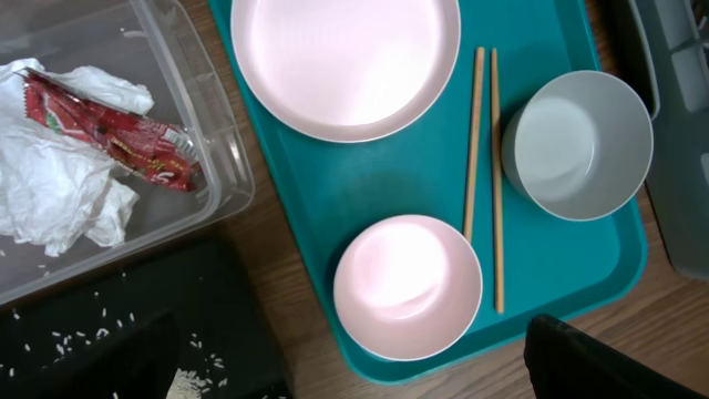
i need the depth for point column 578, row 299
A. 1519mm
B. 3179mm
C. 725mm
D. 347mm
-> D
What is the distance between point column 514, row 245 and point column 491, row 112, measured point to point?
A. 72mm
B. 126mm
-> B
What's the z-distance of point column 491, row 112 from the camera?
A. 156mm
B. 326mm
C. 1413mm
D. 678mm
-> B
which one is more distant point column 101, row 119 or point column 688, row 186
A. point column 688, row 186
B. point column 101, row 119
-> A
